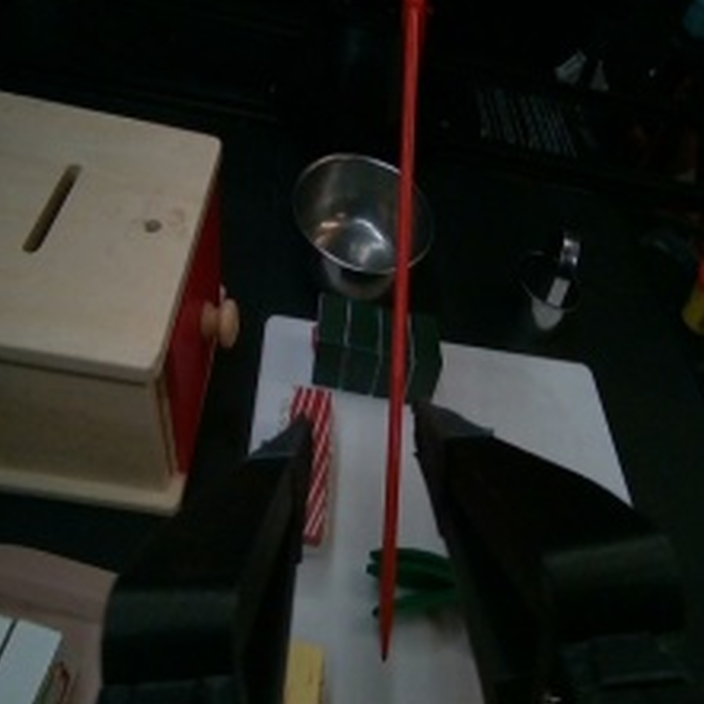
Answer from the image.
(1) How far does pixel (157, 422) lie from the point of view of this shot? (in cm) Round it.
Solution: 26 cm.
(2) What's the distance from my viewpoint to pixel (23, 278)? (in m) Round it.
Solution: 0.24 m.
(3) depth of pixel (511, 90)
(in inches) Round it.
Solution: 26 in.
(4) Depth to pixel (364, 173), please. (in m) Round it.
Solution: 0.45 m.
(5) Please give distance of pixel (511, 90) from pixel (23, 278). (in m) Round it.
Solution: 0.61 m.
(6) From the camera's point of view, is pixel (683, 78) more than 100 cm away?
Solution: Nope.
